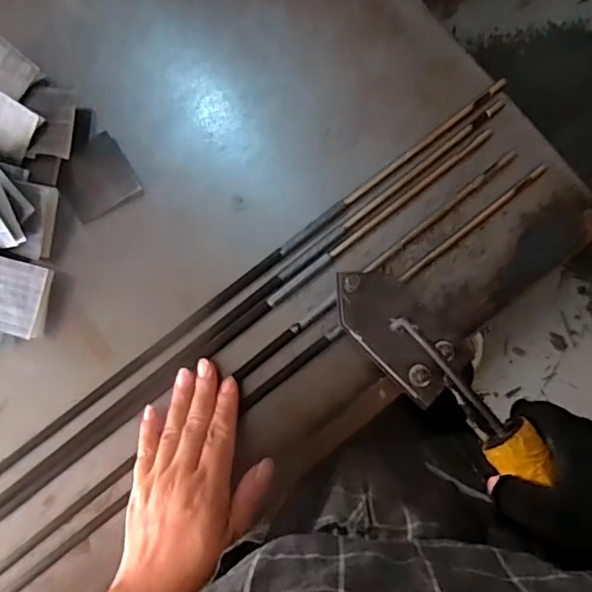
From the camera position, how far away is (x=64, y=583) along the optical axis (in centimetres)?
43.7

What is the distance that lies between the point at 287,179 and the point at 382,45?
135 millimetres

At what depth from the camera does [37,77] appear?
1.444ft

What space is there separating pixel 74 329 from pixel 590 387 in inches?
46.50

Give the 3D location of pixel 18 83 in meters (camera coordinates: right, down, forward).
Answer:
(-0.216, -0.166, 0.436)

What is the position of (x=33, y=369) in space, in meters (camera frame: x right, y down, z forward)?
(-0.209, 0.058, 0.451)

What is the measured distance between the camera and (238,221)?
44.5cm

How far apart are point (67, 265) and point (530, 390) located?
1.09m

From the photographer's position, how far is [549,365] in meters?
1.26

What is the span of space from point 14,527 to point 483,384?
1029 millimetres

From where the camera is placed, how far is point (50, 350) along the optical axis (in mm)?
451

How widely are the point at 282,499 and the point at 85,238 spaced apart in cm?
25.2

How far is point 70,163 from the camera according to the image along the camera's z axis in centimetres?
44.8

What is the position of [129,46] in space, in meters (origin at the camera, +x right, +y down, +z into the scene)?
(-0.136, -0.204, 0.459)

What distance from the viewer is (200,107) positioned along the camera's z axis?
451 millimetres

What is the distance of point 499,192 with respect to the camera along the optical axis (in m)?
0.44

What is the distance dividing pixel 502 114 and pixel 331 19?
15.7 centimetres

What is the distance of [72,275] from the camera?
0.46 meters
